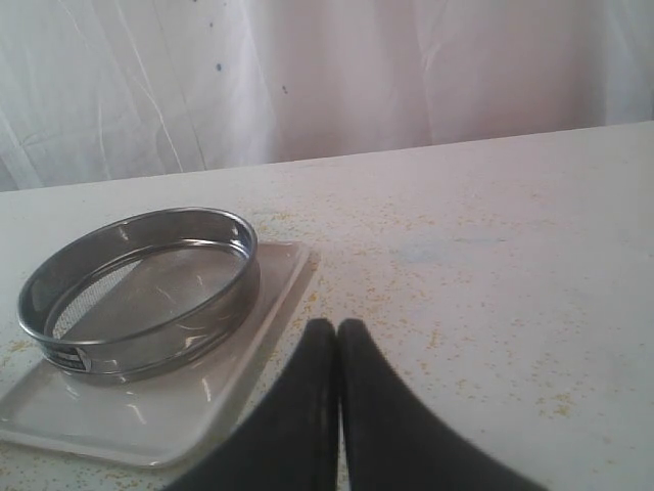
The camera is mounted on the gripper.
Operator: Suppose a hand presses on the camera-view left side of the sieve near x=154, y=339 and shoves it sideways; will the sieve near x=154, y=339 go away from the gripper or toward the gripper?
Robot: toward the gripper
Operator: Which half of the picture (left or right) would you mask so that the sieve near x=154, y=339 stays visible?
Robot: right
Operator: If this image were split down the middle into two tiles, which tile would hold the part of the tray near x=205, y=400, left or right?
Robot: left
